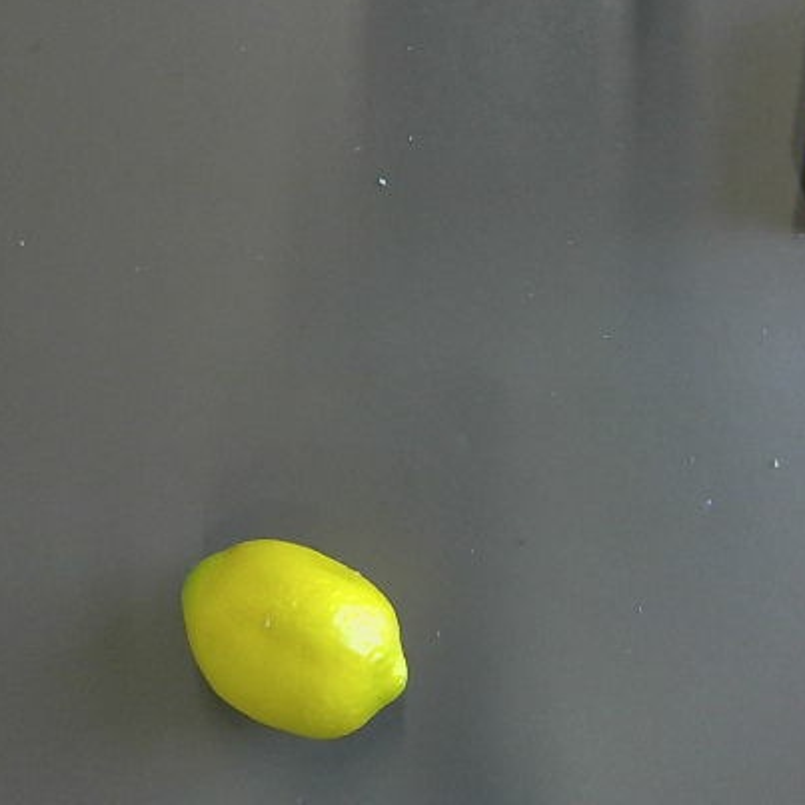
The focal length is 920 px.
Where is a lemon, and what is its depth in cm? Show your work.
Pixel: (290, 634)
Opposite edges: (184, 584), (400, 692)
Span in the image = √((400 - 184)² + (692 - 584)²) = 241 px
Actual span ≈ 9.1 cm
Depth = focal length × actual span / span in the image = 920 × 9.1 / 241 = 34.7 cm
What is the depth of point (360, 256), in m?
0.401
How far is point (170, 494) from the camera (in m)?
0.395
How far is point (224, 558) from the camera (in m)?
0.350
